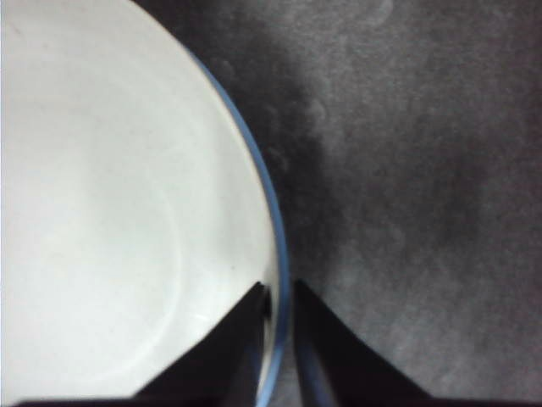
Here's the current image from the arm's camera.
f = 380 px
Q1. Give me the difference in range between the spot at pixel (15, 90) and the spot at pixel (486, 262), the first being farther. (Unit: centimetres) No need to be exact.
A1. 3 cm

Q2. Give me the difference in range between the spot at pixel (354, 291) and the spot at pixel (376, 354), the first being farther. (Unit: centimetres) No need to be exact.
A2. 6 cm

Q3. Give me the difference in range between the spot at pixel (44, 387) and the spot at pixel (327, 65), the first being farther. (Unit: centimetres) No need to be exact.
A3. 3 cm

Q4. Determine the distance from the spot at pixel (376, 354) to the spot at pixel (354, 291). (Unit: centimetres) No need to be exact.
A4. 6 cm

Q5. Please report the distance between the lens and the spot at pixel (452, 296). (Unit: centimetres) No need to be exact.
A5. 13 cm

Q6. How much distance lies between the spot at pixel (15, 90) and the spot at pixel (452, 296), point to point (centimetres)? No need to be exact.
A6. 19 cm

